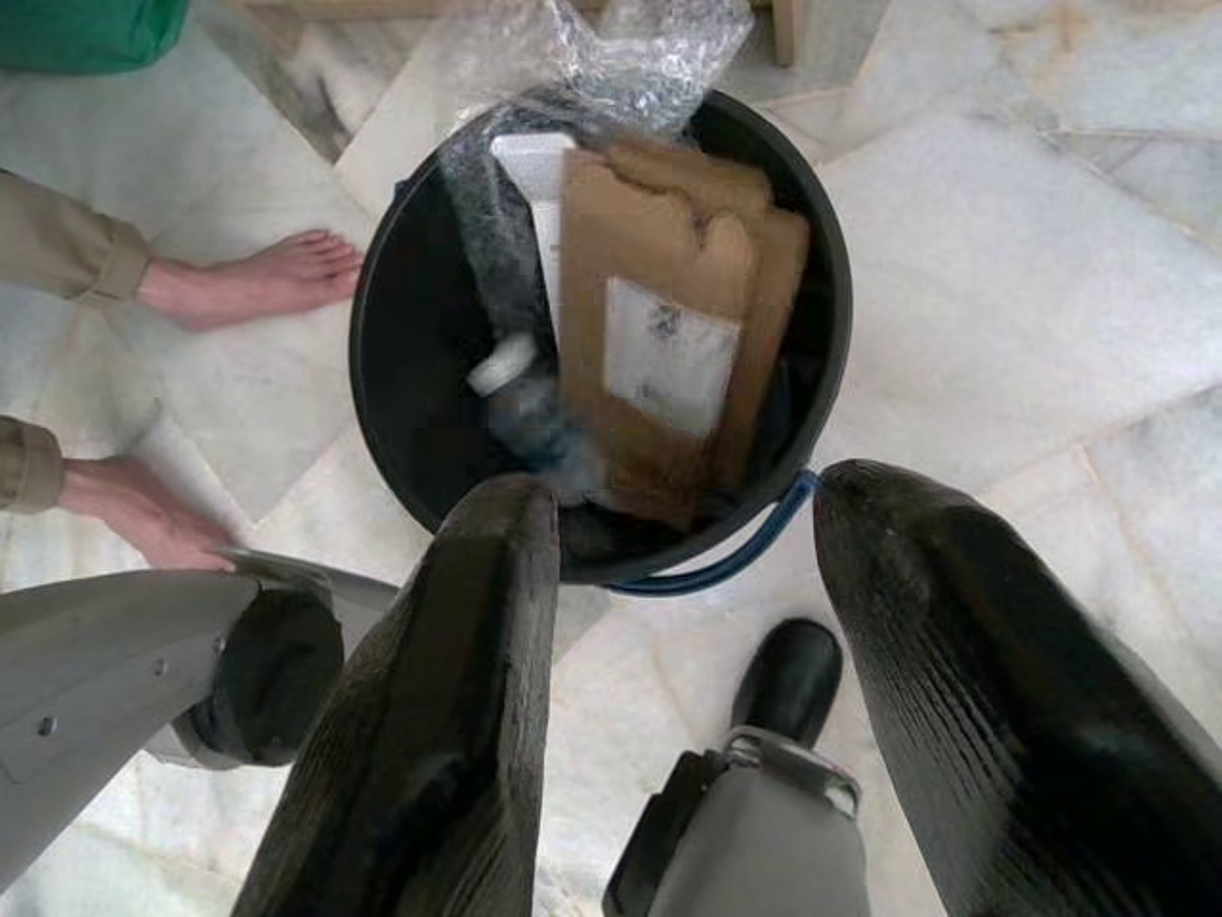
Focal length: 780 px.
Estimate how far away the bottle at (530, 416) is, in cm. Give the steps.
Physical size ≈ 13.0 cm
Edges: (492, 354), (581, 501)
Size in the image = √((581 - 492)² + (501 - 354)²) = 172 px
Depth = focal length × physical size / size in the image = 780 × 13.0 / 172 = 59.0 cm
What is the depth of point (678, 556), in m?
0.408
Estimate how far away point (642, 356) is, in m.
0.523
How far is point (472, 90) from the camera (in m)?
0.470
